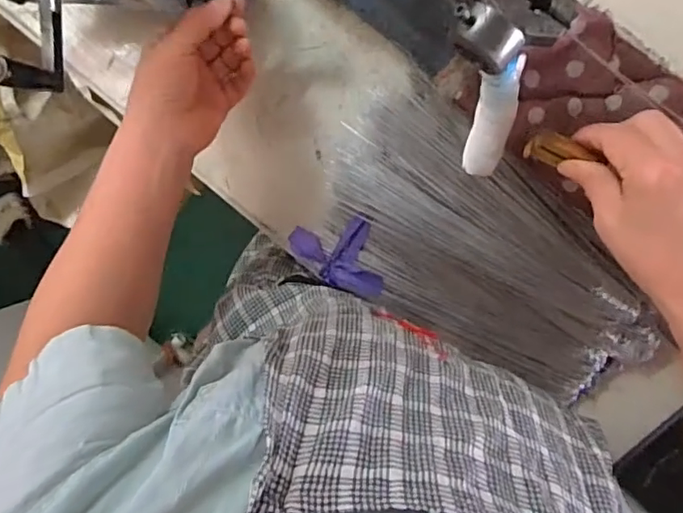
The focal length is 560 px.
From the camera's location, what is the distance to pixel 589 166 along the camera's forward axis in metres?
0.36

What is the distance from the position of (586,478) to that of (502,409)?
5.6 centimetres

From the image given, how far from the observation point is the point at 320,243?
48.9 cm

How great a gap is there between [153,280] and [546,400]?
289 millimetres

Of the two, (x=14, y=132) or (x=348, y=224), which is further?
(x=14, y=132)

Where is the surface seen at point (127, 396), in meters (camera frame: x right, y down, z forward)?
(-0.112, 0.073, 0.293)

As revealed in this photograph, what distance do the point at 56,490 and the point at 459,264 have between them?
0.34 metres

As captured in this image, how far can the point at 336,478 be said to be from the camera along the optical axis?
0.25m

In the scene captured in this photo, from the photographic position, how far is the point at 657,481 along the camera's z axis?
478 millimetres

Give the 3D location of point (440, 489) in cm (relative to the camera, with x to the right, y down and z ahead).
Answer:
(4.5, 10.5, 25.3)

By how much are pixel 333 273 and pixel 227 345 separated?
156 millimetres

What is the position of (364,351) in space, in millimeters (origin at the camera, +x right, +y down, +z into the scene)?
(14, 55, 324)

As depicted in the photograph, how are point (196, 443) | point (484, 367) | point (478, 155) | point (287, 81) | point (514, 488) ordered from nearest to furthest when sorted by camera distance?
point (196, 443), point (514, 488), point (484, 367), point (478, 155), point (287, 81)

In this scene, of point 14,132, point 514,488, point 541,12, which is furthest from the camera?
point 14,132

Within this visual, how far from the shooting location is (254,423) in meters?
0.26

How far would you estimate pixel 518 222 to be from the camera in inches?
17.56

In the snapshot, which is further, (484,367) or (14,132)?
(14,132)

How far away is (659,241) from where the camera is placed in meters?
0.32

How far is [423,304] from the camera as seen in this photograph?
491 mm

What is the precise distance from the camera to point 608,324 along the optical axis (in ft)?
1.42

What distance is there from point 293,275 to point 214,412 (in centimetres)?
25.9

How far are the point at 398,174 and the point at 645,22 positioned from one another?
0.756 ft

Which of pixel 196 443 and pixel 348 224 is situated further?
pixel 348 224
